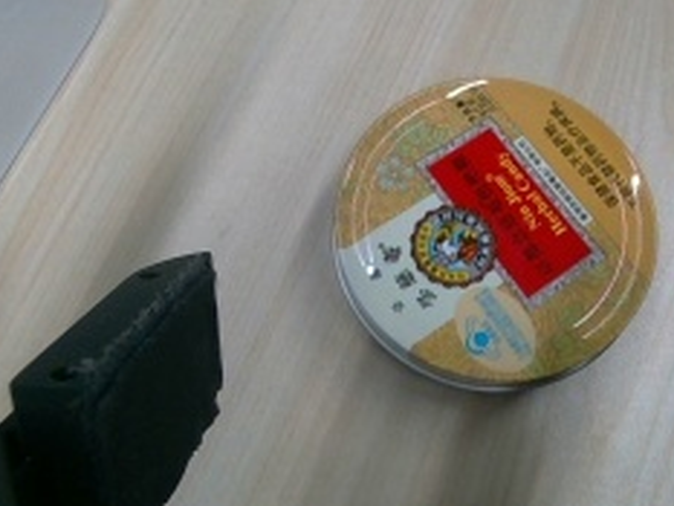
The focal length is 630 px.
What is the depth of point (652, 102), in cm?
17.4
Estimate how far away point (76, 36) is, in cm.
17.5
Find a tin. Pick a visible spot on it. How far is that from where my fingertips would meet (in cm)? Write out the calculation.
Where the fingertips would meet: pixel (461, 290), depth ≈ 11.4 cm
Tin: pixel (496, 232), depth ≈ 13.5 cm
Forward = object depth − fingertip depth = 13.5 − 11.4 = 2.1 cm
Right of the fingertips ≈ 0.9 cm
Down from the fingertips ≈ -1.1 cm
Total distance = √(forward² + right² + down²) = √(2.1² + 0.9² + (-1.1)²) = 2.5 cm
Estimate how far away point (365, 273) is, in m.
0.131
